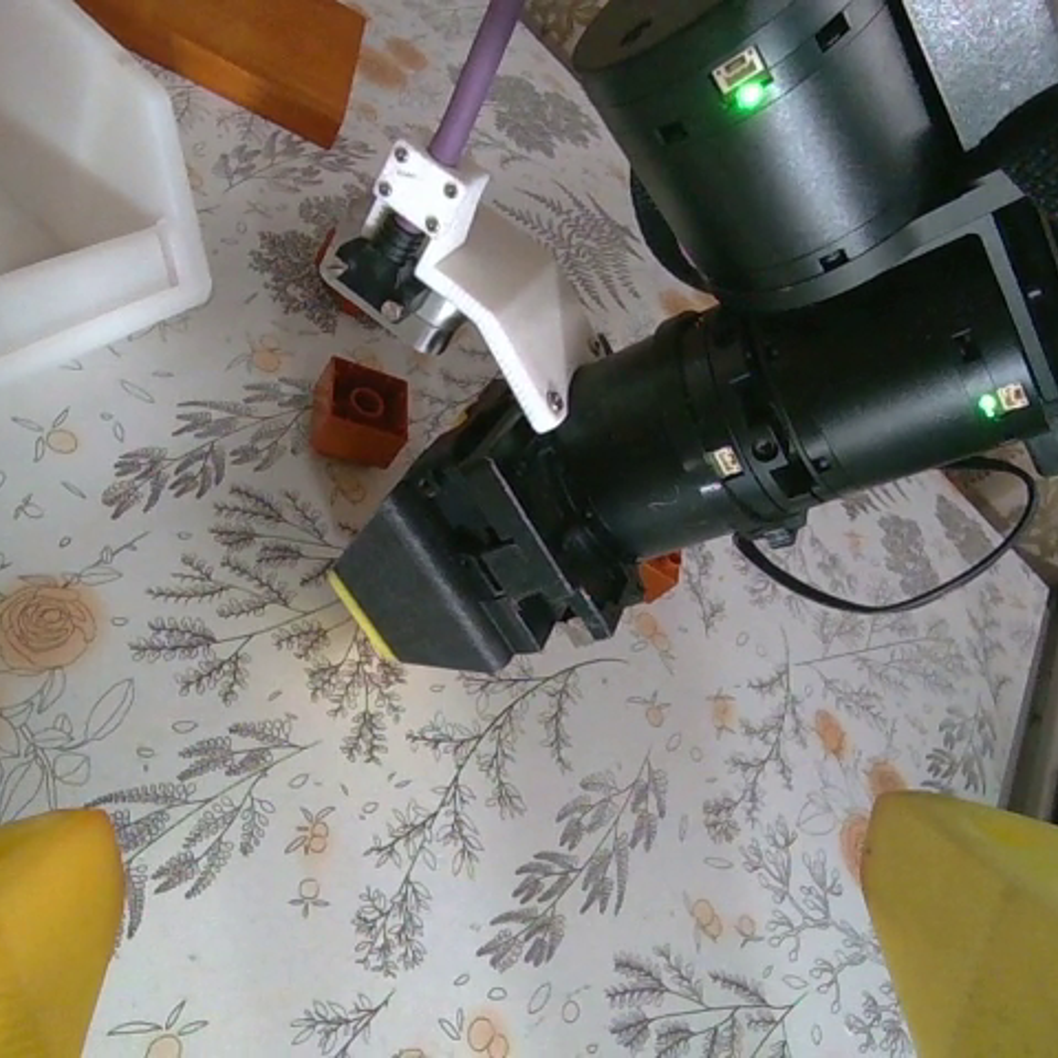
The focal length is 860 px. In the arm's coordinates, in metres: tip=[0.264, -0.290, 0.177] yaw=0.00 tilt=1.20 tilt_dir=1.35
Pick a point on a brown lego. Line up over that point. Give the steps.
Brown lego: pixel (360, 411)
Where the gripper would land: (160, 1052)
Gap right in the image ≈ 0.021 m
Gap up in the image ≈ 0.205 m
Image right, in the arm's axes = (cos(yaw), sin(yaw)) = (cos(0.00), sin(0.00)) = (1.000, 0.000)
Image up, in the arm's axes = (-sin(yaw), cos(yaw)) = (0.000, 1.000)
Move = gap right * image right + gap up * image up = 0.021 * (1.000, 0.000) + 0.205 * (0.000, 1.000) = (0.021, 0.205) m
Goal = tip + move = (0.264, -0.290) + (0.021, 0.205) = (0.285, -0.085) m
Distance to move = sqrt(0.021^2 + 0.205^2) = 0.206 m
Lined up before the move (within 0.02 m)? 0.206 >= 0.02, so no
